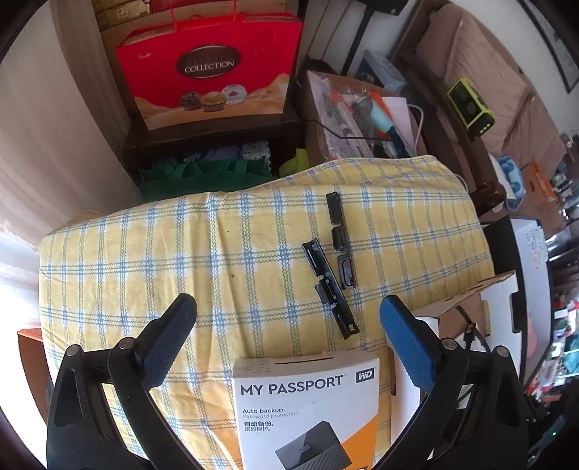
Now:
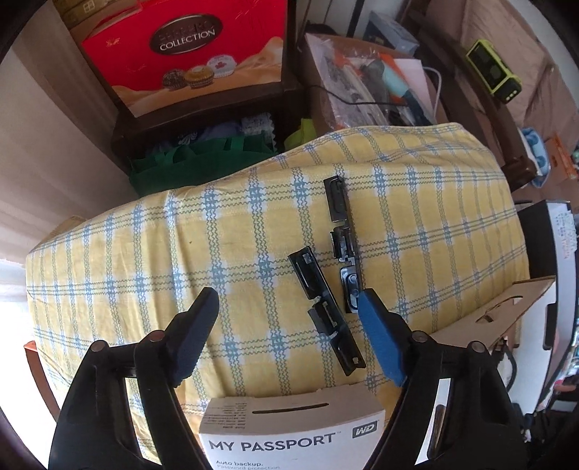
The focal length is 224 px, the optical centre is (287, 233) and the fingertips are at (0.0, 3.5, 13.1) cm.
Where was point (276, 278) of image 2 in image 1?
[292, 261]
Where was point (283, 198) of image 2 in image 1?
[297, 205]
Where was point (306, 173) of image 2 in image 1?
[314, 189]
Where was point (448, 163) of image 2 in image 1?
[418, 186]
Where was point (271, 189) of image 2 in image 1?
[289, 198]
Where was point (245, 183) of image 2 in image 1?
[271, 192]
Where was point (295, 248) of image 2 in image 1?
[306, 239]
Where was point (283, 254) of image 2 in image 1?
[297, 244]
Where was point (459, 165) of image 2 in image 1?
[427, 188]
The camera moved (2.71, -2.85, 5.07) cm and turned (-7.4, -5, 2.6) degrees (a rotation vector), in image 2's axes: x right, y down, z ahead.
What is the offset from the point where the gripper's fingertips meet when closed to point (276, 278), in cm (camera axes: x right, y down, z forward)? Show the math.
Same point in image 1: (292, 261)
Lens distortion: small
With the camera's turn undone = (292, 261) rotated by (7.4, 5, -2.6) degrees = (312, 231)
Parallax in y = 231 - 278 = -47 px
Pixels from centre = 231 - 233 = -2 px
Depth = (focal length * move down - pixels from centre * move ahead) / parallax = (224 * (-2.85) - (-2) * 5.07) / (-47) = (-638.4 - (-10.14)) / (-47) = -628.26 / (-47) = 13.4 cm
Right of the camera = (x - centre x) * depth / focal length = (276 - 287) * 13.4 / 224 = -0.7 cm
Down from the camera = (y - centre y) * depth / focal length = (278 - 233) * 13.4 / 224 = 2.7 cm
From the fingertips = (right, down, depth) - fingertips = (-0.7, 2.7, 13.4) - (0.0, 3.5, 13.1) = (-0.7, -0.8, 0.3) cm
Between the fingers? maybe
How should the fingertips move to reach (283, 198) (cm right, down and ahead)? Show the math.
Same point in image 1: (297, 205)
Lens distortion: small
With the camera's turn undone = (297, 205) rotated by (7.4, 5, -2.6) degrees = (315, 174)
Parallax in x = 315 - 283 = 32 px
Pixels from centre = 315 - 287 = 28 px
Depth = (focal length * move right - pixels from centre * move ahead) / parallax = (224 * 2.71 - 28 * 5.07) / 32 = (607.04 - 141.96) / 32 = 465.08 / 32 = 14.5 cm
Right of the camera = (x - centre x) * depth / focal length = (283 - 287) * 14.5 / 224 = -0.3 cm
Down from the camera = (y - centre y) * depth / focal length = (198 - 233) * 14.5 / 224 = -2.3 cm
From the fingertips = (right, down, depth) - fingertips = (-0.3, -2.3, 14.5) - (0.0, 3.5, 13.1) = (-0.3, -5.8, 1.4) cm
Between the fingers? no
